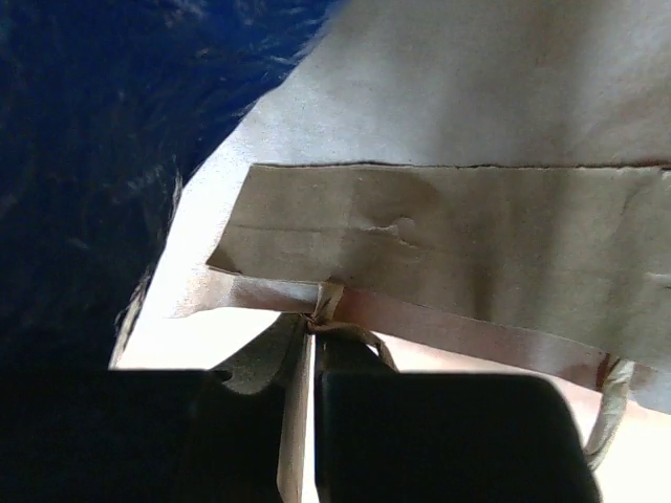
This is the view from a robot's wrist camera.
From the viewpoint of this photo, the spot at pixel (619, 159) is 0.10 m away.
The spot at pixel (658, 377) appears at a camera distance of 0.11 m.
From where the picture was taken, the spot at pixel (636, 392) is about 0.11 m away.
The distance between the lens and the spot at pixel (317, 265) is 0.14 m.
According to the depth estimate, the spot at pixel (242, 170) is 0.14 m from the camera.
